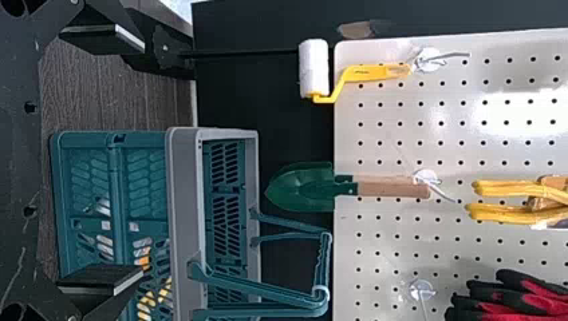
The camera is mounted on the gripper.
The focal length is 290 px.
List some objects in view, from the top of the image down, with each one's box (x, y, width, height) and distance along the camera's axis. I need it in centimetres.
white pegboard: [334, 29, 234, 292], 41.5 cm
yellow paint roller: [299, 39, 114, 65], 42.0 cm
metal pegboard hook: [409, 47, 63, 27], 41.4 cm
teal plastic basket: [51, 132, 122, 189], 26.8 cm
green garden trowel: [265, 162, 165, 51], 39.7 cm
metal pegboard hook: [413, 169, 44, 34], 43.3 cm
yellow handled pliers: [466, 181, 102, 44], 32.1 cm
red black glove: [445, 270, 123, 51], 34.4 cm
metal pegboard hook: [409, 280, 28, 41], 44.5 cm

